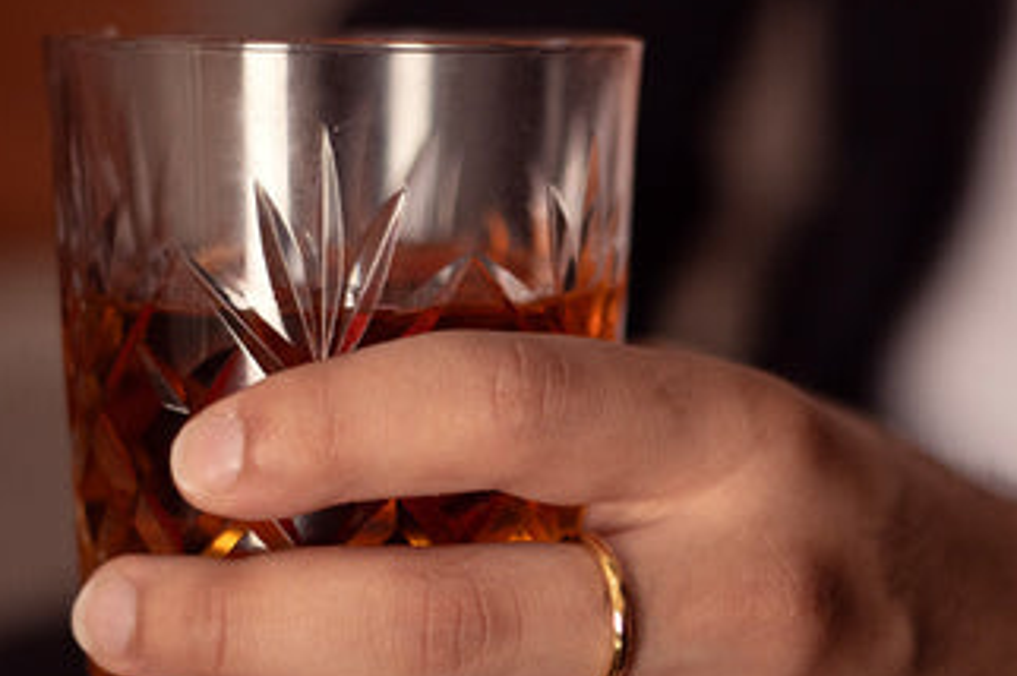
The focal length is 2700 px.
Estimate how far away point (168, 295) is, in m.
0.379
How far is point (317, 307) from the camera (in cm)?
37.4
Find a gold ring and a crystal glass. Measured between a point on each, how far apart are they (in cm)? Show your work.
Gold ring: at (617, 623), depth ≈ 37.8 cm
Crystal glass: at (320, 244), depth ≈ 37.1 cm
Gap across the image ≈ 6.6 cm
Depth gap = 37.8 - 37.1 = 0.7 cm
Straight-line distance = √(gap across the image² + depth gap²) = √(6.6² + 0.7²) = 6.6 cm
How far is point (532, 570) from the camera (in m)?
0.376
